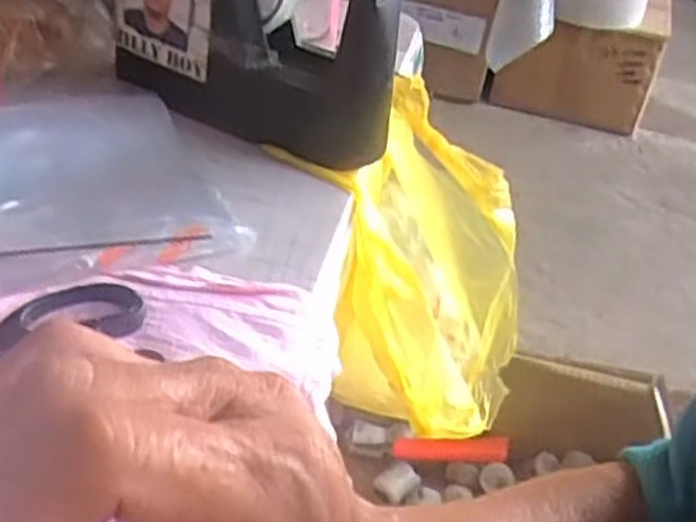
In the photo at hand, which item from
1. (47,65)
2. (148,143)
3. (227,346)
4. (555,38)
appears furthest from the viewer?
(555,38)

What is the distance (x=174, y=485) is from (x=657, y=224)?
5.807ft

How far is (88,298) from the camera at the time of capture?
38.0 cm

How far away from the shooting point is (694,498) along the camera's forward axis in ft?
0.972

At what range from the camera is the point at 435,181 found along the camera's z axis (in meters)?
0.546

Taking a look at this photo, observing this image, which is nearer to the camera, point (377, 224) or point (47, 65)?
point (377, 224)

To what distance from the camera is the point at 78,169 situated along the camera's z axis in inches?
17.86

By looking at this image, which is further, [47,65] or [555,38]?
[555,38]

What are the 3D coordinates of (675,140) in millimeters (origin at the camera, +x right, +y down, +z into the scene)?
(783, -288, 2083)

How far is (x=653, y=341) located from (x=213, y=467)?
147.6 cm

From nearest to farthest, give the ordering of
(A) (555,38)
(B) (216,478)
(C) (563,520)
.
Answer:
(B) (216,478) < (C) (563,520) < (A) (555,38)

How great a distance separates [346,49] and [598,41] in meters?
1.614

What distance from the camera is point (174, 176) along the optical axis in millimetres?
468

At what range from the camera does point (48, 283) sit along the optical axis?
0.383 metres

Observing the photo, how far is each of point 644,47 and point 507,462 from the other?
1.331 metres

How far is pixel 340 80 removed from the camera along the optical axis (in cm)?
48.4

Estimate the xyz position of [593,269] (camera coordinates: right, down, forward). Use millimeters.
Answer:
(468, 16, 1655)

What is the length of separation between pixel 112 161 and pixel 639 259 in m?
1.399

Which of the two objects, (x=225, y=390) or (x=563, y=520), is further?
(x=563, y=520)

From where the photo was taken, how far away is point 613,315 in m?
1.555

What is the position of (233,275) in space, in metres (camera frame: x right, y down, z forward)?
(-0.054, 0.007, 0.409)

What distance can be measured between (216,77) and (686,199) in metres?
1.584

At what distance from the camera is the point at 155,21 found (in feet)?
1.666
